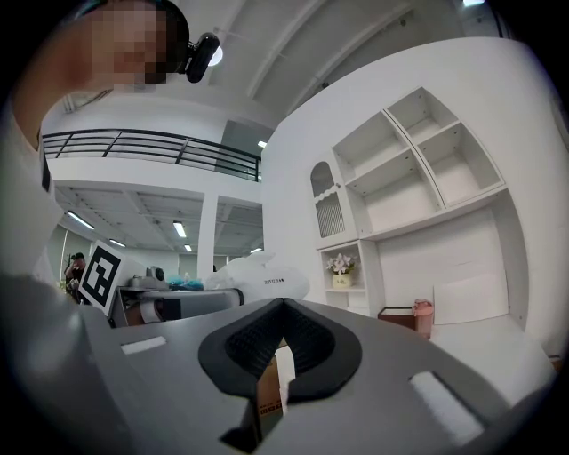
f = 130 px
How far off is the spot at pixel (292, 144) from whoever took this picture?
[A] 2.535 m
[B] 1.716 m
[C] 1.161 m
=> B
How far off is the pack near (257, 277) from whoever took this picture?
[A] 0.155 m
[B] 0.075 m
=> A
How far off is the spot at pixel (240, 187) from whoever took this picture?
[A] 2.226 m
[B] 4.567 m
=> A
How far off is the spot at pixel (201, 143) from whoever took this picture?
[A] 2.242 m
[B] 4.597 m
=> A
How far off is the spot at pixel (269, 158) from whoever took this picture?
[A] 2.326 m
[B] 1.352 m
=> A
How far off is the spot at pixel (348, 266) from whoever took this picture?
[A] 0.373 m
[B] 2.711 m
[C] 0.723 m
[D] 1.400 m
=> C
